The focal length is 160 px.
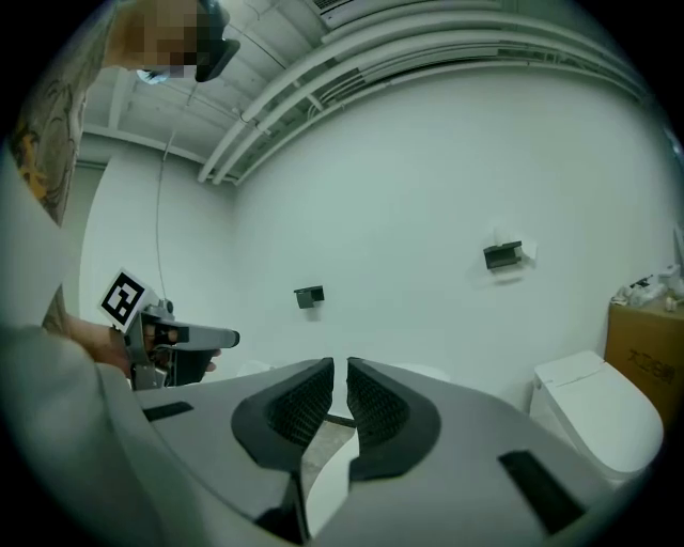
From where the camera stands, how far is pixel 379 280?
0.906 metres

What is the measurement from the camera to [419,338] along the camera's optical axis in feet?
2.584

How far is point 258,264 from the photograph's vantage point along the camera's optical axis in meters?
1.480

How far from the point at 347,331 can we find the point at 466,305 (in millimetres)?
698

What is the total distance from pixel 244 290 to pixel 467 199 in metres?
2.039

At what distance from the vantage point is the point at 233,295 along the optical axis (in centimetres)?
160.9

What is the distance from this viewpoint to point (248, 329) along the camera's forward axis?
1562mm

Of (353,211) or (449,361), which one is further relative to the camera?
(353,211)

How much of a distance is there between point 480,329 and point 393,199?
0.851 meters

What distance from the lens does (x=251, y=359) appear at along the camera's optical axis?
5.080 ft

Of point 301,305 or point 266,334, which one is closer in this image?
point 301,305

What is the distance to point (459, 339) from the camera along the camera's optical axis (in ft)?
2.253

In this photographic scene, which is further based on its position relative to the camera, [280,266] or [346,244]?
[280,266]

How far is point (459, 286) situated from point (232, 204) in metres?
2.516

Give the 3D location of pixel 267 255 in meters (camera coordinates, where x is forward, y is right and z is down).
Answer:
(1.408, -0.673, -0.167)

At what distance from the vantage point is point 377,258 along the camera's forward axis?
91.5cm

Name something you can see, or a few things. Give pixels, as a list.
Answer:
- toilet (327,480)

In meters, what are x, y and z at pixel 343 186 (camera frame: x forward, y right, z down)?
(1.036, 0.020, -0.607)
